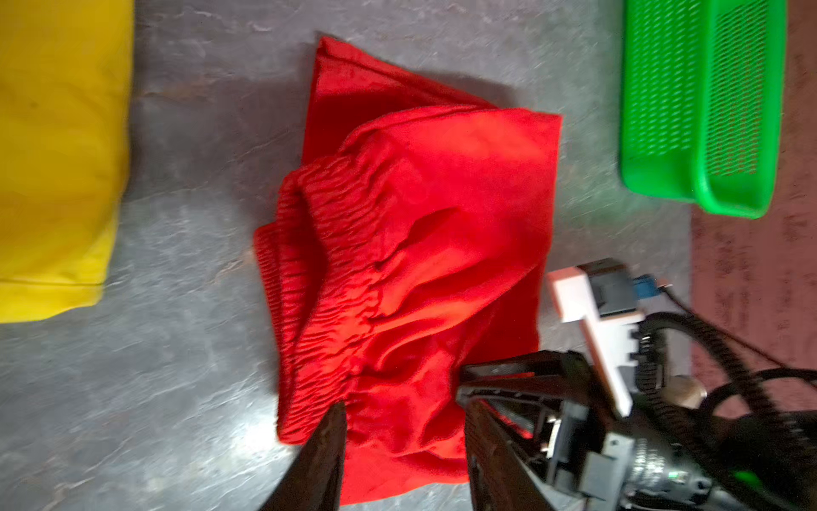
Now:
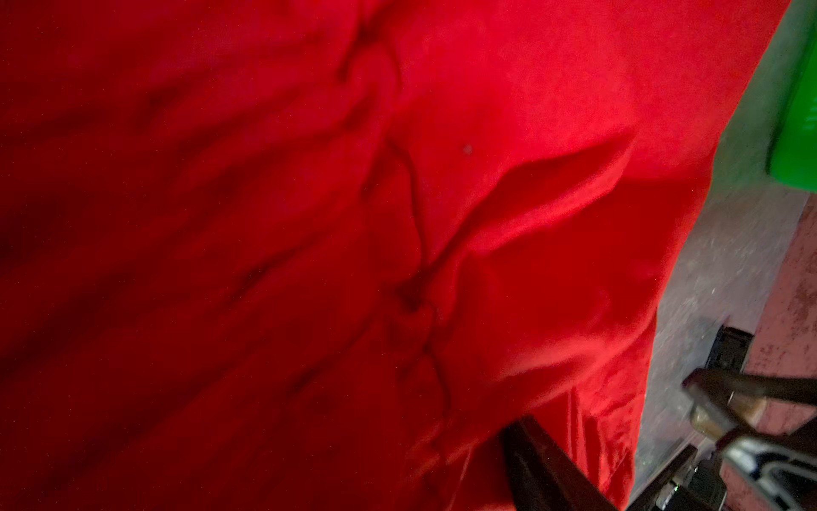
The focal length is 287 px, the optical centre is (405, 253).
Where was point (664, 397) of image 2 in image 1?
hidden
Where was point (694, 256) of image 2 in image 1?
[572, 244]
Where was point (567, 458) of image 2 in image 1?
on the gripper
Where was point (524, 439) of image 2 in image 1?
on the gripper
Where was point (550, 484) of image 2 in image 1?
on the gripper
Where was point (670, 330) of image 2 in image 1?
hidden
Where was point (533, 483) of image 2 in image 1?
on the gripper
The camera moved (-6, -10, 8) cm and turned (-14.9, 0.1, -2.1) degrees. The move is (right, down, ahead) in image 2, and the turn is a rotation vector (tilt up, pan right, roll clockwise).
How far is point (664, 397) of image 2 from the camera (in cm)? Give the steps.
Match in image 1: hidden, so can't triangulate
Depth by eye ≈ 34.3 cm
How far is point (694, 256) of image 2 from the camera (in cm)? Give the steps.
Match in image 1: (572, 244)
Lens distortion: small
Corrected for the turn = (572, 244) rotated by (14.9, -0.1, 2.1) degrees = (580, 174)
Disparity in x = 580 - 694 = -114 px
Pixels from centre = 580 - 405 = 175 px
Depth = (focal length · move right - pixels from centre · move ahead) / disparity = (287 · (-6) - 175 · 8) / (-114) = (-1722 - 1400) / (-114) = -3122 / (-114) = 27.4 cm
